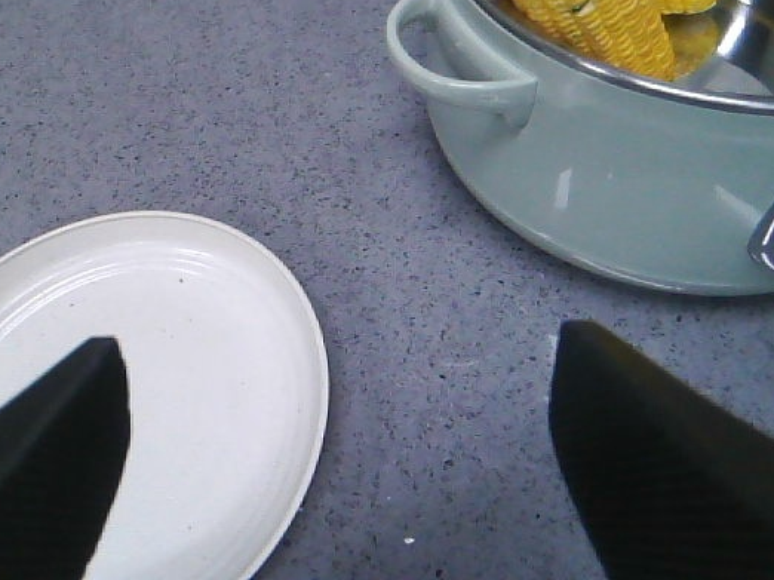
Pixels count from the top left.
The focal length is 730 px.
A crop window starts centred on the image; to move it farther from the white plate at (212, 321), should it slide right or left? Right
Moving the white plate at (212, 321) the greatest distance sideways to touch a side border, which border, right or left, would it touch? Right
